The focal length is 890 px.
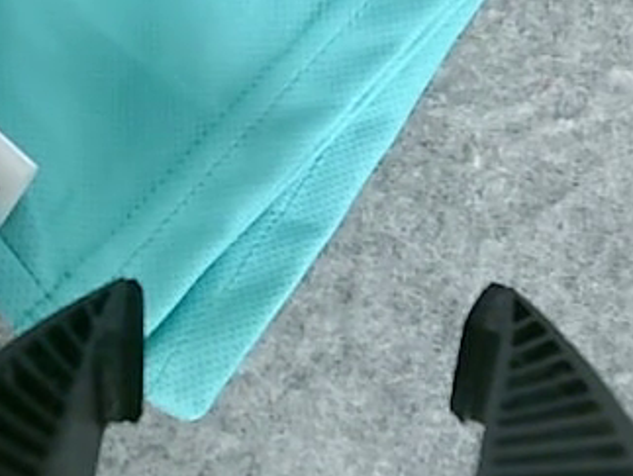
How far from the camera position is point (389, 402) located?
193 mm

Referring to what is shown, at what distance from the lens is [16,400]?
101 mm

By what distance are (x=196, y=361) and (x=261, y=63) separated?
58 millimetres

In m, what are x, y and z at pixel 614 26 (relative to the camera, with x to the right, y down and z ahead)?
(0.070, -0.050, 0.214)

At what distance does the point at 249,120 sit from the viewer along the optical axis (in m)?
0.169

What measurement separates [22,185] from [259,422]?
0.068 meters

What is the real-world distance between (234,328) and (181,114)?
1.64 inches

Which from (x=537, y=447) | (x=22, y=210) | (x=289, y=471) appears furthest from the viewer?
(x=289, y=471)

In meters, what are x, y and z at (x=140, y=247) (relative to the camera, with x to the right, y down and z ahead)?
(-0.032, 0.002, 0.163)

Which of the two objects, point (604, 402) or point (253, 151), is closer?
point (604, 402)

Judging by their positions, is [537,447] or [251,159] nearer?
[537,447]

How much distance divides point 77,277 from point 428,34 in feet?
0.280

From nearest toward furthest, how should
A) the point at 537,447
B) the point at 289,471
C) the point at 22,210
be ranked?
the point at 537,447 → the point at 22,210 → the point at 289,471

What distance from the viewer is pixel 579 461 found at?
0.096 meters

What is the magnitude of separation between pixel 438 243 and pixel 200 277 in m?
0.057

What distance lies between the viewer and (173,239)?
0.163m

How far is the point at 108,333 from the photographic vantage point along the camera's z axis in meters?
0.114

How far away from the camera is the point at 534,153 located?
0.206 meters

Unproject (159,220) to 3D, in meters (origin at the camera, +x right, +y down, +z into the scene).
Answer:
(-0.029, -0.003, 0.164)

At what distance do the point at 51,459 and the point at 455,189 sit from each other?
4.92 inches

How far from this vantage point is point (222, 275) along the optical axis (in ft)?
0.556

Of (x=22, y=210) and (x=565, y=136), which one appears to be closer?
(x=22, y=210)

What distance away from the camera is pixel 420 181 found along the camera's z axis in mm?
198
